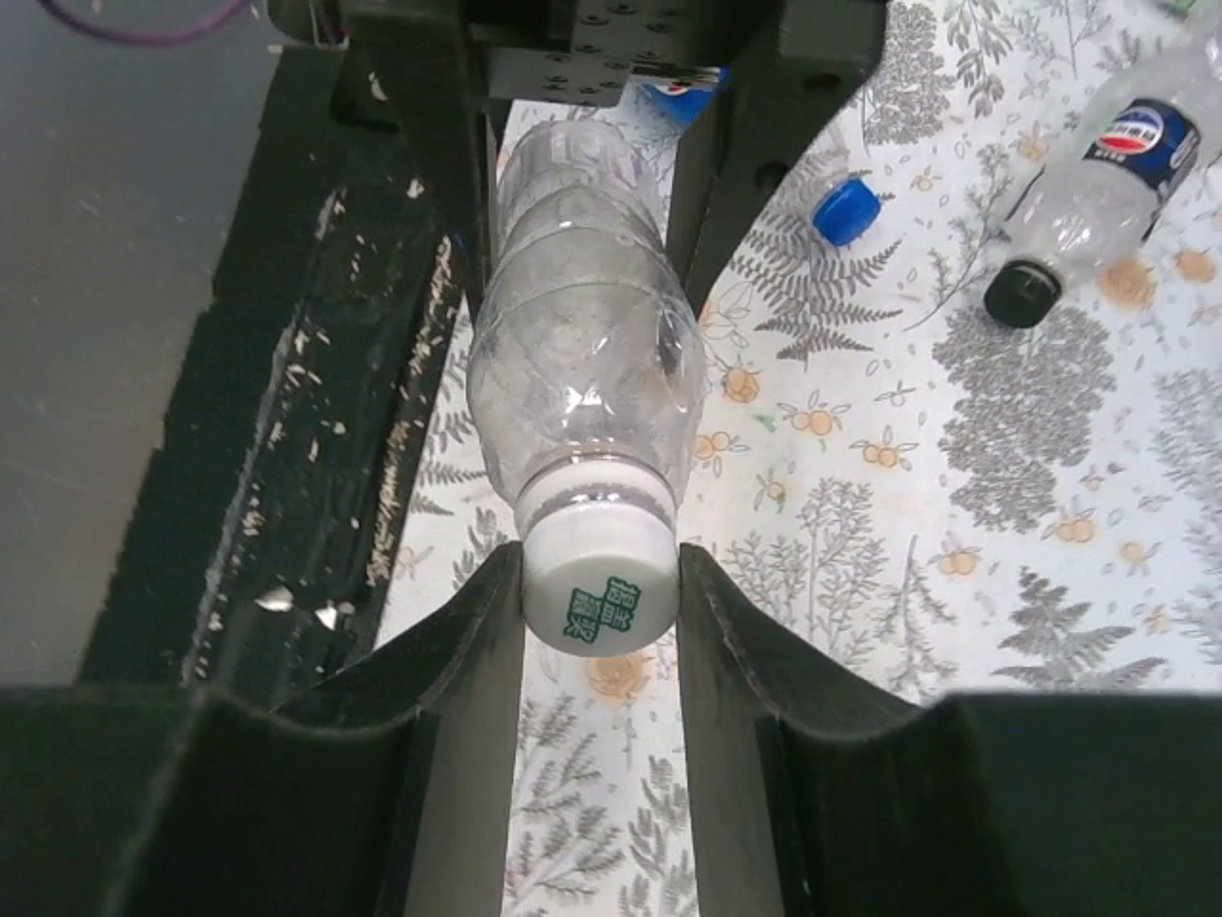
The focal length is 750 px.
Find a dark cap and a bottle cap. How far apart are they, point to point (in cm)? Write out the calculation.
Dark cap: pixel (1024, 295), depth ≈ 35.4 cm
Bottle cap: pixel (600, 593), depth ≈ 13.2 cm
Difference in the image plane ≈ 22.4 cm
Depth difference = 35.4 - 13.2 = 22.2 cm
Distance = √(difference in the image plane² + depth difference²) = √(22.4² + 22.2²) = 31.5 cm
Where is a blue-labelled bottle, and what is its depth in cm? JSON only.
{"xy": [1116, 161], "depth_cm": 34.5}
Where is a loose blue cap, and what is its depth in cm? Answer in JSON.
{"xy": [842, 207], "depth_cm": 36.1}
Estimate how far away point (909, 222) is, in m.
0.408
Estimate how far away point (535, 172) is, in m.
0.223
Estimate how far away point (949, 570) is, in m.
0.352
